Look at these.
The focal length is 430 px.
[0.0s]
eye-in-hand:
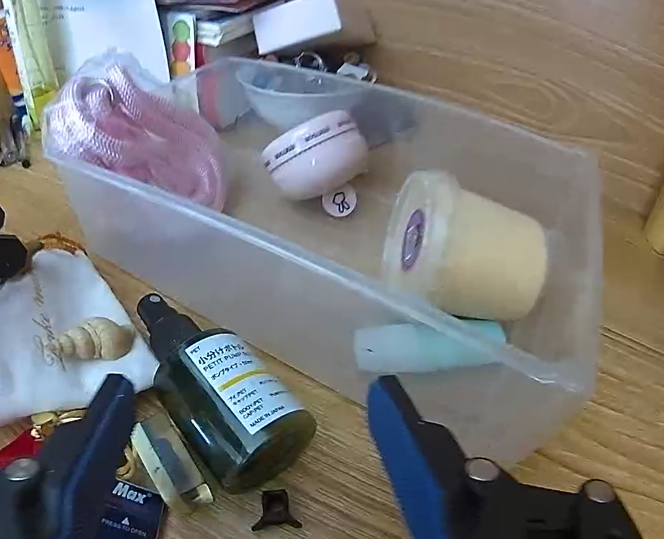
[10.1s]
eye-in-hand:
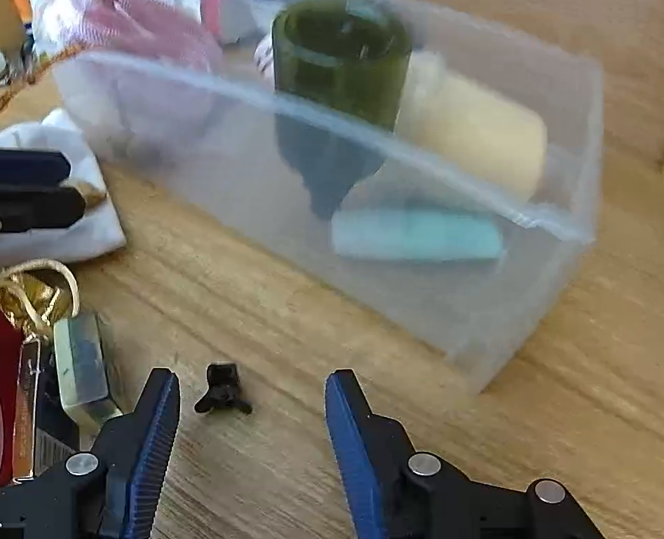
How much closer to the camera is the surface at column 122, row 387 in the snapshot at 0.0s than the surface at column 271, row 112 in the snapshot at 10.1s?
1.1 inches.

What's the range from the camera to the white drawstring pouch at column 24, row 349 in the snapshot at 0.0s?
5.3 inches.

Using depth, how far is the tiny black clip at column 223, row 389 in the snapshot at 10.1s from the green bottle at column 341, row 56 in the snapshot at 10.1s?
4.1 inches.

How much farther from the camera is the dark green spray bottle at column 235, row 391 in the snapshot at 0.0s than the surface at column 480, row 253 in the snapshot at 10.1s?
1.1 inches.

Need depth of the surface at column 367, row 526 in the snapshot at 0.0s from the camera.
5.7 inches.

